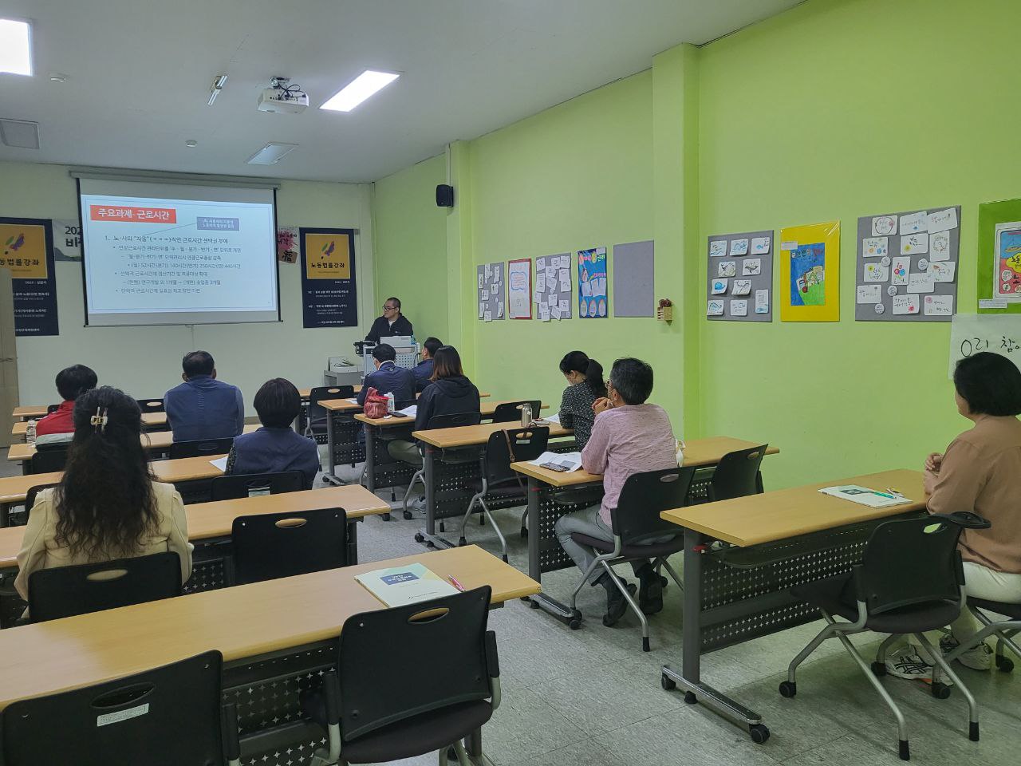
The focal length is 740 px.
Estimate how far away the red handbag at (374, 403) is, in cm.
537.5
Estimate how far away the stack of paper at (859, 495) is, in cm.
292.0
